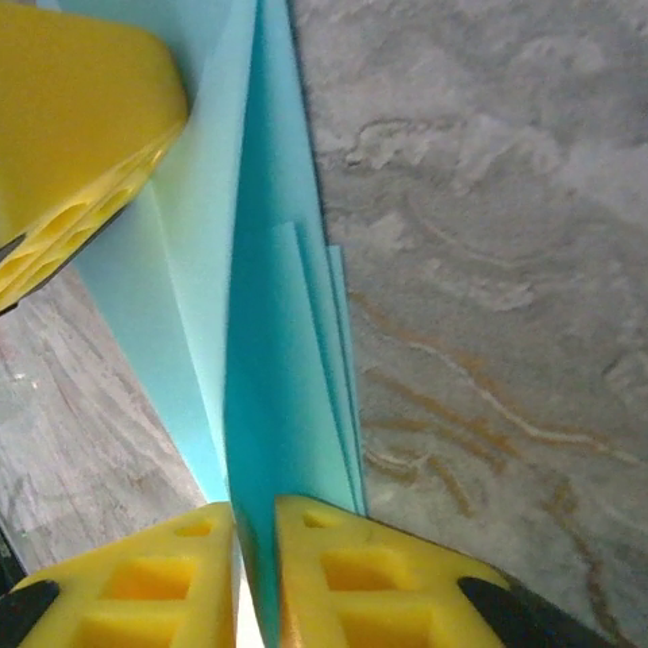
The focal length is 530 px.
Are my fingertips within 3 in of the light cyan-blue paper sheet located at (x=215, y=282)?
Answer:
yes
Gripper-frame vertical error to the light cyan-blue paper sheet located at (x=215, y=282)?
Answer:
1.5 in up
